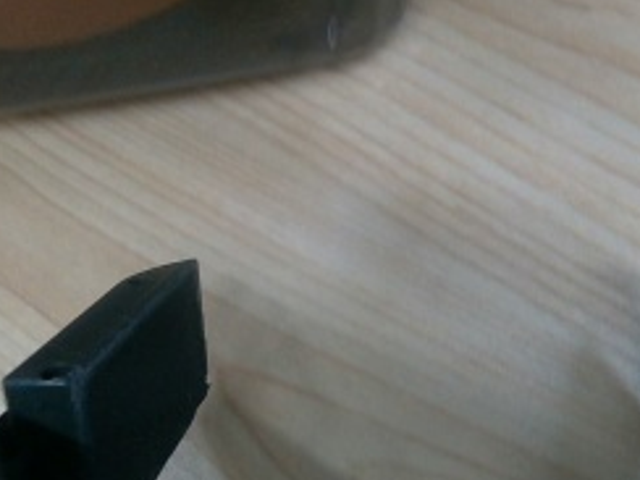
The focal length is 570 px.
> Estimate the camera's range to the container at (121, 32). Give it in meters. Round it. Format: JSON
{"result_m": 0.13}
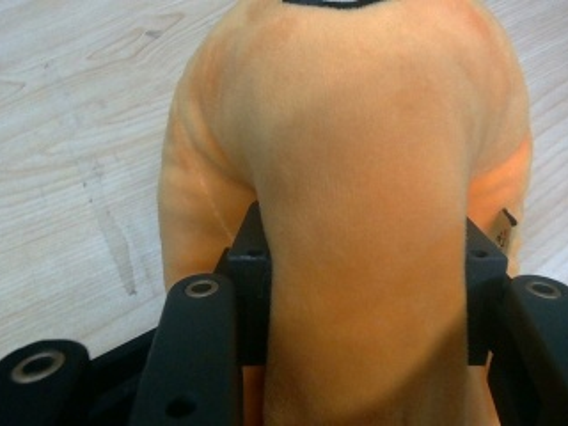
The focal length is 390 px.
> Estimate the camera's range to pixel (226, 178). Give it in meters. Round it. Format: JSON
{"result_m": 0.11}
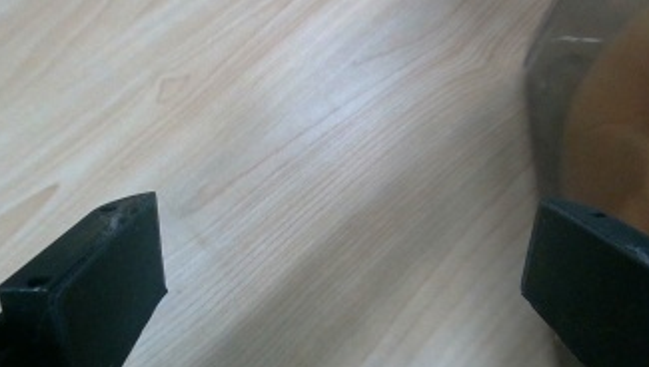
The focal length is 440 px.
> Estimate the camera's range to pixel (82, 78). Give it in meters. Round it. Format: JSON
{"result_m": 0.22}
